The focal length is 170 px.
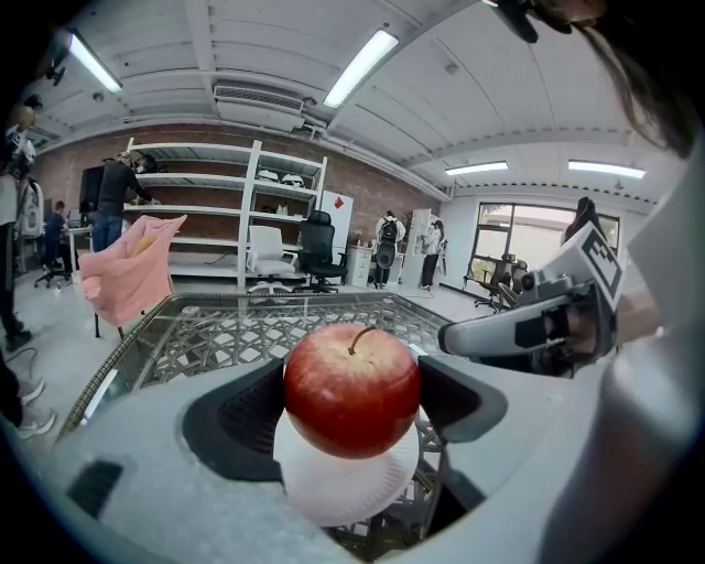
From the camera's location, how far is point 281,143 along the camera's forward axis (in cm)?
226.6

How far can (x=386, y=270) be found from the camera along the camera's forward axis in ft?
10.153

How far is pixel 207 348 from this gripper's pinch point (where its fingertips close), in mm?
222

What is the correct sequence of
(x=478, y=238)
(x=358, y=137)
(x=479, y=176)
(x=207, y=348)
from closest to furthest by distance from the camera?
(x=207, y=348) → (x=358, y=137) → (x=479, y=176) → (x=478, y=238)

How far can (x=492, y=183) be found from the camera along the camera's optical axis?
9.994ft

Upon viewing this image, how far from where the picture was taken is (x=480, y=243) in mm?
3843

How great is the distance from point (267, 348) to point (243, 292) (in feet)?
6.934

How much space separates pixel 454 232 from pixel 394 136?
3137 millimetres

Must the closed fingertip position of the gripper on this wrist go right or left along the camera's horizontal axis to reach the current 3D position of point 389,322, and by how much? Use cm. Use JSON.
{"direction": "right", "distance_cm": 7.4}

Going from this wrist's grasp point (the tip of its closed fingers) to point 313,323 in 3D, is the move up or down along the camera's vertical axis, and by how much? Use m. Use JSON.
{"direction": "down", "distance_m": 0.031}

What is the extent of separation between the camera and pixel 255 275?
6.937ft

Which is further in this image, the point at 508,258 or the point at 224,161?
the point at 508,258

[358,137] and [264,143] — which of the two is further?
[358,137]

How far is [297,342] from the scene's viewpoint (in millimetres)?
242

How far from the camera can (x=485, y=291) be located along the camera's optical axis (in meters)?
3.622

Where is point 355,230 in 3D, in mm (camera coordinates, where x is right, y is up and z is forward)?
(32, 1009, 3395)

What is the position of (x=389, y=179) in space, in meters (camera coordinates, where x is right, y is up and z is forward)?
(0.831, 2.331, 3.486)

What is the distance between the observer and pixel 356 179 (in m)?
3.121

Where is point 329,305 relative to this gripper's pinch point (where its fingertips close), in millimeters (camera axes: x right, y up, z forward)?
(-65, -11, 282)

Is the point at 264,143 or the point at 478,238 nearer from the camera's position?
the point at 264,143

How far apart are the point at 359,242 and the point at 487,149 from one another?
2887 mm

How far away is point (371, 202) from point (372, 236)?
0.754 m

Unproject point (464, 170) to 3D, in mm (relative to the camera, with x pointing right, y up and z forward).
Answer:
(2041, 2010, 2406)

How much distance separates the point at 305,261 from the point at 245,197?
120.3 centimetres

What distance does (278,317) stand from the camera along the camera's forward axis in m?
0.295

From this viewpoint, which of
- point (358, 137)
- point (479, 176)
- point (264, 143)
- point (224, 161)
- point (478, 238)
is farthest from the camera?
point (478, 238)

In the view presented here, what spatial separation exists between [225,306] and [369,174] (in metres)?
3.787
